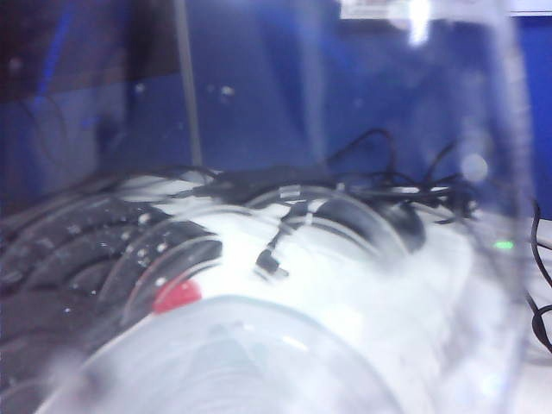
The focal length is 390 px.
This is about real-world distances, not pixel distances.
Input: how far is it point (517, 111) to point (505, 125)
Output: 2.0 centimeters
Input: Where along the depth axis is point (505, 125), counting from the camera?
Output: 48.6 centimeters
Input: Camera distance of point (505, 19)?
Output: 45.7 centimeters
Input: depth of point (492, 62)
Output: 47.7 centimeters
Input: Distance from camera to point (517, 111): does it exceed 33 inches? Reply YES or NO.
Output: NO
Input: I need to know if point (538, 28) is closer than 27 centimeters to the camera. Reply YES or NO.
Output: NO
